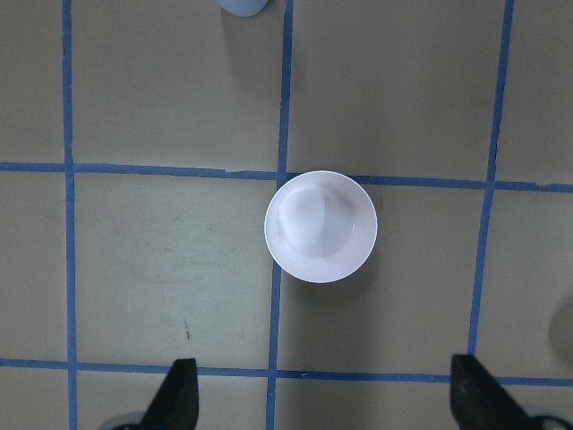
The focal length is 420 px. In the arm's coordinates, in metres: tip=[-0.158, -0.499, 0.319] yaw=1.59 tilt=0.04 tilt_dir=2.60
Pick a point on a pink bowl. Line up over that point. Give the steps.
Pink bowl: pixel (320, 226)
Going straight down, the gripper lands at: (295, 244)
Offset right in the image ≈ 0.029 m
Offset up in the image ≈ 0.021 m
Image right, in the arm's axes = (cos(yaw), sin(yaw)) = (cos(1.59), sin(1.59)) = (-0.019, 1.000)
Image up, in the arm's axes = (-sin(yaw), cos(yaw)) = (-1.000, -0.019)
Move = offset right · image right + offset up · image up = 0.029 · (-0.019, 1.000) + 0.021 · (-1.000, -0.019) = (-0.022, 0.029) m
Target = tip + move = (-0.158, -0.499) + (-0.022, 0.029) = (-0.180, -0.470) m
Distance to move = √((-0.022)² + 0.029²) = 0.036 m
Lined up before the move (within 0.02 m)? 0.036 ≥ 0.02, so no
